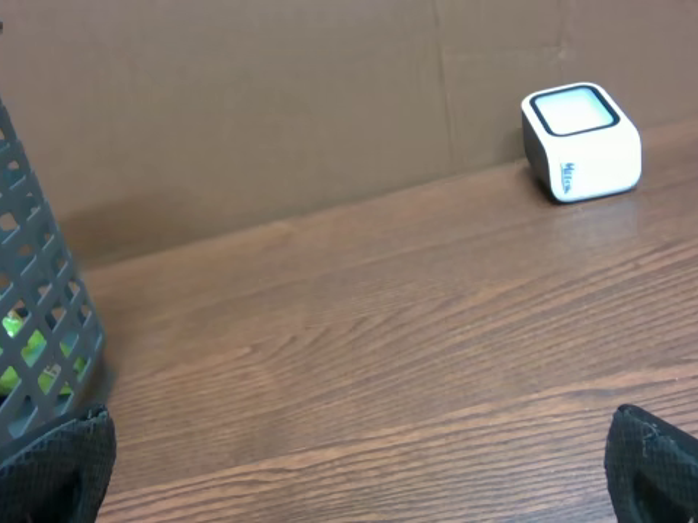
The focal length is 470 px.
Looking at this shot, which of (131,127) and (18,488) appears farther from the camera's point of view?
(131,127)

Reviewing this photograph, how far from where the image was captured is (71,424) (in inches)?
3.15

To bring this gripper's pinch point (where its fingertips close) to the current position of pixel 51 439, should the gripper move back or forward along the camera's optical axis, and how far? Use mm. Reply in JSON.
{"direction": "back", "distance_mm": 20}

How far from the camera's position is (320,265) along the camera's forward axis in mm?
502

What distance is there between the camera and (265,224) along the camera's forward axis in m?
0.632

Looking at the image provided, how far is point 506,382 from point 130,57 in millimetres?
523

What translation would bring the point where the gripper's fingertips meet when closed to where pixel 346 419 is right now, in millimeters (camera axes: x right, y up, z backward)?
(-1, -72, -220)

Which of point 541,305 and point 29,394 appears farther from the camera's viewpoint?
point 541,305

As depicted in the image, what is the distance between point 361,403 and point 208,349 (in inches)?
6.46

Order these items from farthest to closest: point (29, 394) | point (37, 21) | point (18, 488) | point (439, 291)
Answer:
point (37, 21)
point (439, 291)
point (29, 394)
point (18, 488)

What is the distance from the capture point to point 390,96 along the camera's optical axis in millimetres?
574

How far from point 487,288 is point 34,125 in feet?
1.818

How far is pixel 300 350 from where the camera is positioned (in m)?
0.387

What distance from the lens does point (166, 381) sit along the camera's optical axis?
39.4cm

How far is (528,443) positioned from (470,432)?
0.110 ft

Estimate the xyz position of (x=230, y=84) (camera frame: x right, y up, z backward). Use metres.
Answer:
(-0.139, 0.208, -0.557)

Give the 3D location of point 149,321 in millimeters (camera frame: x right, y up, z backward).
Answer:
(-204, -62, -483)

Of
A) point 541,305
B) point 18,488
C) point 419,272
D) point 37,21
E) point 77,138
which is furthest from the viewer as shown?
point 77,138

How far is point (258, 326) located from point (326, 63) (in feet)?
1.049

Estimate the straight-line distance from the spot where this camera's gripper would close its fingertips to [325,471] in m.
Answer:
0.211

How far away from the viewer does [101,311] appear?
527 millimetres

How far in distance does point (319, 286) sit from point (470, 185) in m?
0.243

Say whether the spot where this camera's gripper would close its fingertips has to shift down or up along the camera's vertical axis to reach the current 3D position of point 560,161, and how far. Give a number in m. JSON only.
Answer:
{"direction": "up", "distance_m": 0.132}

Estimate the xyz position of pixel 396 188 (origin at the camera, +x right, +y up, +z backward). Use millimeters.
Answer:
(63, 98, -630)

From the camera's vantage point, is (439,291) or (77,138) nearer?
(439,291)

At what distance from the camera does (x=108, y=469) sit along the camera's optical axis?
88 millimetres

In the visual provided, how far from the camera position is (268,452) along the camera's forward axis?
0.306m
